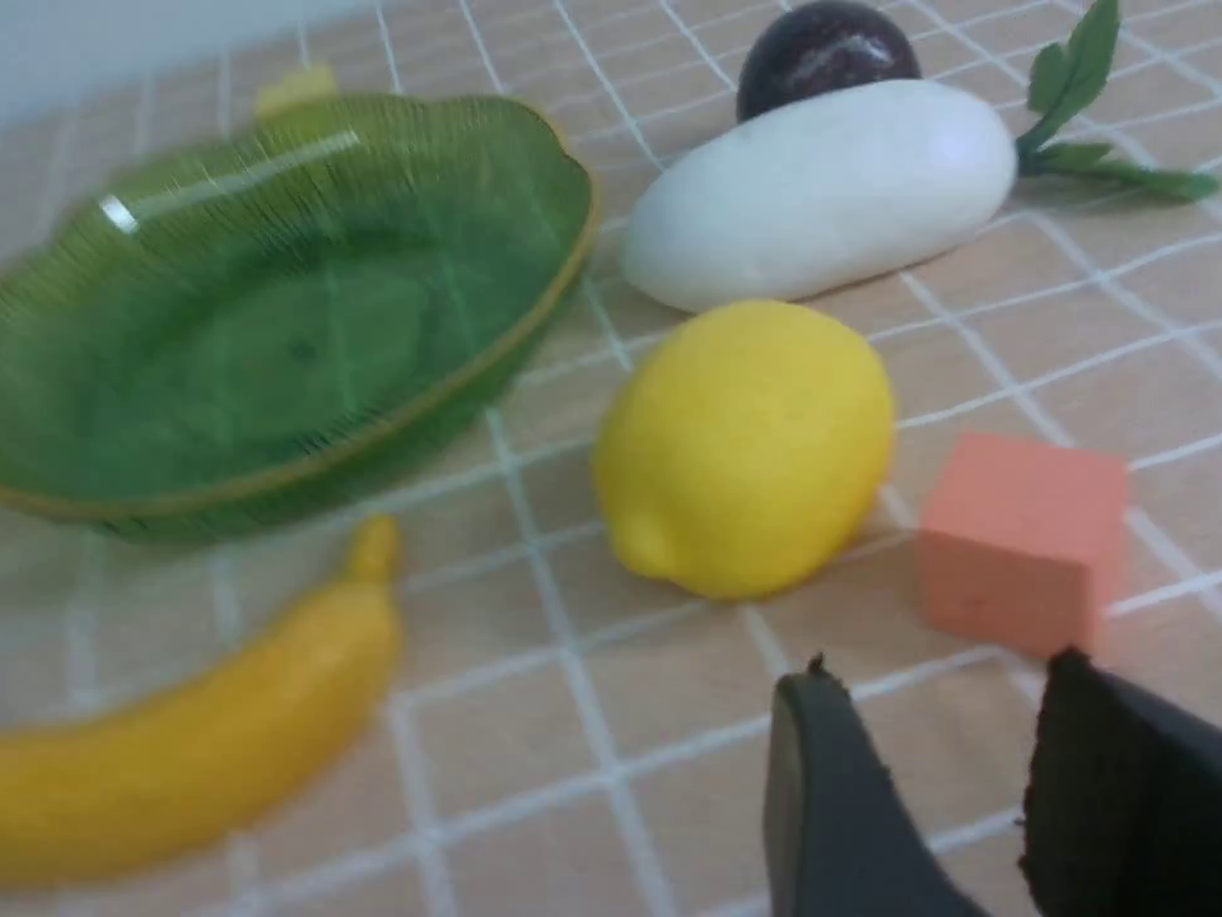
Query: If this scene were split into depth-ordered layers for compositing, would the layer for the dark round fruit at 829,52 sit above the layer for the orange cube at 1024,543?
Result: no
Query: If the camera pans left, does the dark round fruit at 829,52 leave the frame later or earlier than whatever is at the centre right now?
Result: earlier
Query: If you crop this photo from the bottom edge upward, is the lemon the last of the two to be cut away, compared with the dark round fruit at 829,52?
Result: no
Query: If the arm slides the lemon to the left in the image, does that move it away from or toward the orange cube at 1024,543?
Result: away from
Query: Suppose the image is rotated so its left edge becomes the top edge. Would the orange cube at 1024,543 be above or below the banana?
Result: below
Query: Pick the item nearer the photo's left edge: the white radish or the banana?
Result: the banana
